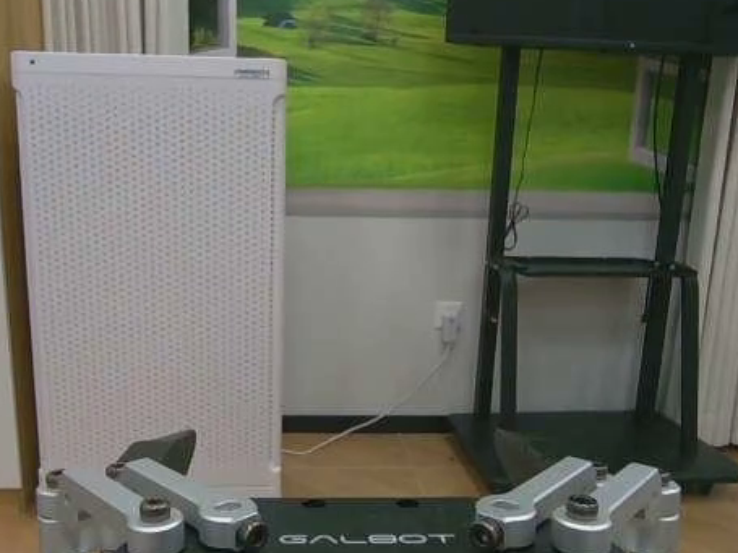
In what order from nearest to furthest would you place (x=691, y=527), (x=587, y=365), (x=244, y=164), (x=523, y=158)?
1. (x=244, y=164)
2. (x=691, y=527)
3. (x=523, y=158)
4. (x=587, y=365)

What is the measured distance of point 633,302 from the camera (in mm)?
2071

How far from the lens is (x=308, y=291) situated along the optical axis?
1.931m

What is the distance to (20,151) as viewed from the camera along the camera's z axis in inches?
49.71

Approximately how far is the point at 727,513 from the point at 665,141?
1.049 m

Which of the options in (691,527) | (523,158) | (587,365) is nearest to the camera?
(691,527)

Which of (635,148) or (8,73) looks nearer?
(8,73)

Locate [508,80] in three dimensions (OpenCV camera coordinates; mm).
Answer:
(368, -522, 1755)

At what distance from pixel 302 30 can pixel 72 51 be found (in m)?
0.615

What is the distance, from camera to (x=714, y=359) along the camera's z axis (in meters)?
1.974

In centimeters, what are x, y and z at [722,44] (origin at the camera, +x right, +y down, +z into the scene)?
(89.1, -58.7, 171.0)

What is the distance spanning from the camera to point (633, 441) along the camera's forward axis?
1874mm

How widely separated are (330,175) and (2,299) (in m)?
0.940

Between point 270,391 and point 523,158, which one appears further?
point 523,158

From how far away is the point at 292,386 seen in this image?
1.977m

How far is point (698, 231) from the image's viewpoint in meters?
1.946

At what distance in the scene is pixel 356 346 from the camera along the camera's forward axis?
6.510ft

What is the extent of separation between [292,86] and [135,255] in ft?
2.431

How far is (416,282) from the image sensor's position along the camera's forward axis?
1.970 meters

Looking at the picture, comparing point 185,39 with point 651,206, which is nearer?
point 185,39

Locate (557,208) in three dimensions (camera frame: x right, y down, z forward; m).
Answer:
(0.561, -0.203, 1.981)

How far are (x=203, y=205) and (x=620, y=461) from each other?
124.5 cm

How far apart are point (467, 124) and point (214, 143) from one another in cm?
85.6
